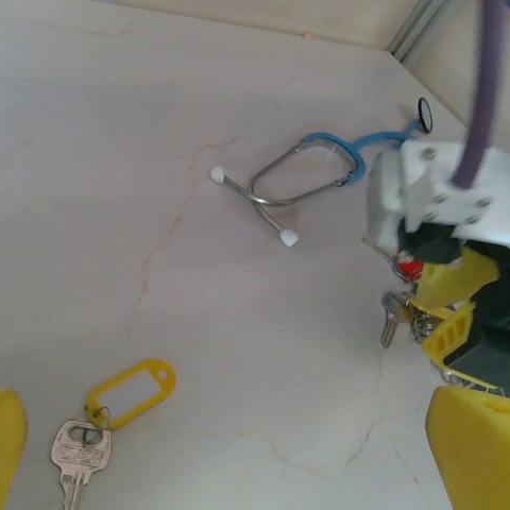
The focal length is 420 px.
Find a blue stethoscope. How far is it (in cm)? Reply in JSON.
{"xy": [422, 122], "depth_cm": 53.0}
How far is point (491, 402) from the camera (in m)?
0.080
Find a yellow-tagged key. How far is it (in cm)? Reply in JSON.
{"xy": [138, 388], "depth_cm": 20.9}
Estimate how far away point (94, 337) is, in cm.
21.9
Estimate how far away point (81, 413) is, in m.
0.194
